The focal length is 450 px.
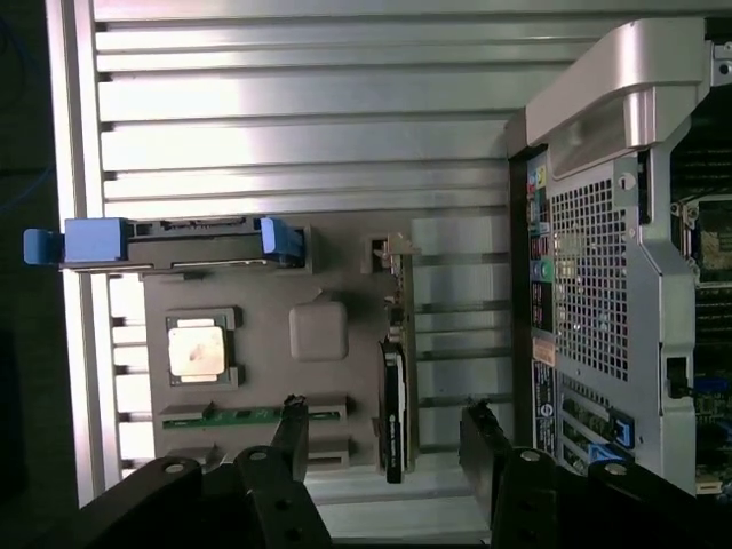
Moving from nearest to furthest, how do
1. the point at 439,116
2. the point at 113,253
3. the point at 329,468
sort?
the point at 113,253, the point at 329,468, the point at 439,116

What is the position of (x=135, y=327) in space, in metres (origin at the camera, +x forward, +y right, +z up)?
(0.369, -0.189, -0.039)

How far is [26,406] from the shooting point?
1.24 m

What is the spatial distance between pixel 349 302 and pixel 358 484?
0.510ft

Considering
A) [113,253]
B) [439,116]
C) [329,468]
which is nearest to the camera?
[113,253]

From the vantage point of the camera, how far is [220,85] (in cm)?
36.6

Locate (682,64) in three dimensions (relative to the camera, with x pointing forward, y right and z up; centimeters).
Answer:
(20.6, 14.7, 10.0)

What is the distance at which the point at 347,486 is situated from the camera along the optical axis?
0.38 metres

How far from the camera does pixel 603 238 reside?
0.842 feet

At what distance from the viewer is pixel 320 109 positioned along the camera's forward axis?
368 mm

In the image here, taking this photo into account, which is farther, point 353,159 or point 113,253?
point 353,159

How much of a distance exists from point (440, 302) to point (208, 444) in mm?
224

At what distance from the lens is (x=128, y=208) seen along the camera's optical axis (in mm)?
367

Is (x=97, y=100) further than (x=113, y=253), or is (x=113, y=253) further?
(x=97, y=100)

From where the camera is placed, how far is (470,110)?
1.219 ft

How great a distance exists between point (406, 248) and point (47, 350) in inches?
53.32

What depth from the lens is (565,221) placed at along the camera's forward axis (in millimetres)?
298

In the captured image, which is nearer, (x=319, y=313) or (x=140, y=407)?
(x=319, y=313)

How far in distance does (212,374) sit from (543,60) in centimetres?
37.2

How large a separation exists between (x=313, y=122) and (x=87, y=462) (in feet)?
1.11

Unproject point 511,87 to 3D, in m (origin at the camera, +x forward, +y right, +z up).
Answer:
(0.371, 0.122, 0.160)

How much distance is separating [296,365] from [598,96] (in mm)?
277

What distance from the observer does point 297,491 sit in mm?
90
